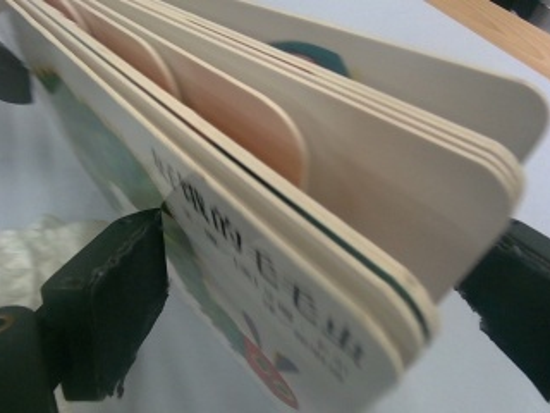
I'd like the distance from the camera to the spot at pixel (195, 391).
(a) 2.7 cm
(b) 8.7 cm
(c) 4.9 cm
(d) 15.5 cm
Answer: (d)
Is the distance from the camera to the spot at pixel (33, 284) greater than the distance to the spot at pixel (12, 205)?
(a) Yes
(b) No
Answer: (b)
Does the spot at pixel (543, 172) or the spot at pixel (67, 293) sit farther from the camera?
(a) the spot at pixel (67, 293)
(b) the spot at pixel (543, 172)
Answer: (b)
Please compute the straight-line distance between the spot at pixel (195, 391) and the spot at pixel (12, 205).
(a) 54.9 cm
(b) 8.2 cm
(c) 29.1 cm
(d) 15.4 cm
Answer: (d)
I'd like the distance from the camera to the spot at pixel (42, 181).
(a) 43.7 cm
(b) 6.1 cm
(c) 22.7 cm
(d) 11.8 cm
Answer: (c)
Quick one: depth of the spot at pixel (236, 298)?
(a) 9.8 cm
(b) 5.0 cm
Answer: (a)
